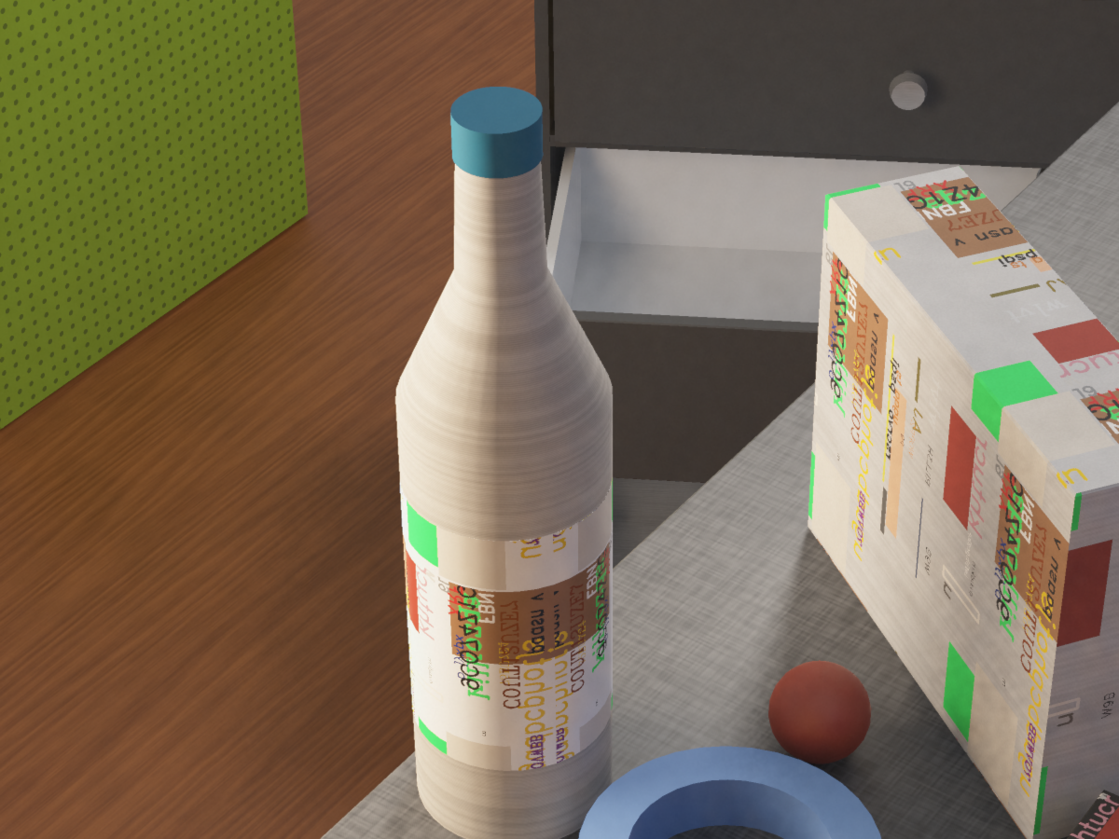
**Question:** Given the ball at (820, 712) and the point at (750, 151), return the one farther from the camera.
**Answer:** The point at (750, 151) is the more distant one.

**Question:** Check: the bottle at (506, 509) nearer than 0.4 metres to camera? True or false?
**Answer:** false

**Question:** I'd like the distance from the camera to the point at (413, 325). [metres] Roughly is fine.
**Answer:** About 2.8 metres from the camera.

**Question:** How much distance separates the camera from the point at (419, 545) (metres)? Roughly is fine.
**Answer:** It's roughly 1.0 metres from the lens.

